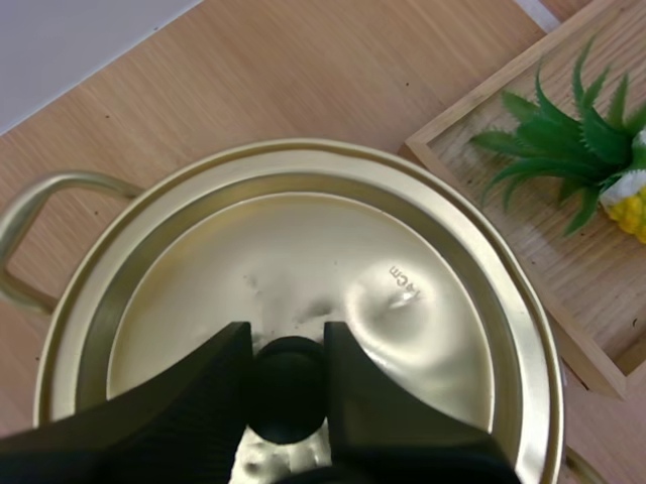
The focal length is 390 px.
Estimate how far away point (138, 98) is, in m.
0.225
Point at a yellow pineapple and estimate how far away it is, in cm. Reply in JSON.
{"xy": [596, 153], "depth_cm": 16.2}
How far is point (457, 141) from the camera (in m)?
0.214
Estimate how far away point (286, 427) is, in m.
0.105
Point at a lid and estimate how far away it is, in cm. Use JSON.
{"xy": [290, 236], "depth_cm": 14.3}
